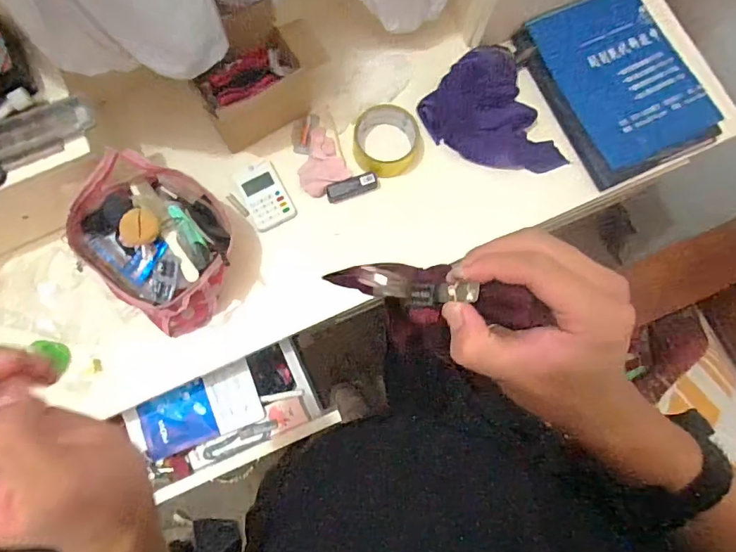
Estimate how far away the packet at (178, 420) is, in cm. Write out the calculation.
Opposite edges: (142, 432), (211, 407)
Real span ≈ 10.4 cm
Apparent span = sqrt((211 - 142)^2 + (432 - 407)^2) = 73 px
Focal length ≈ 460 px
Depth = focal length * real span / apparent span = 460 * 10.4 / 73 = 65.5 cm
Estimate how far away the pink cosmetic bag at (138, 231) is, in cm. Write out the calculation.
Opposite edges: (74, 199), (216, 306)
Real span ≈ 21.4 cm
Apparent span = sqrt((216 - 74)^2 + (306 - 199)^2) = 178 px
Depth = focal length * real span / apparent span = 460 * 21.4 / 178 = 55.3 cm
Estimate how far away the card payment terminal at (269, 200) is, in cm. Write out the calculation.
Opposite edges: (247, 167), (278, 225)
Real span ≈ 8.9 cm
Apparent span = sqrt((278 - 247)^2 + (225 - 167)^2) = 66 px
Depth = focal length * real span / apparent span = 460 * 8.9 / 66 = 62.0 cm
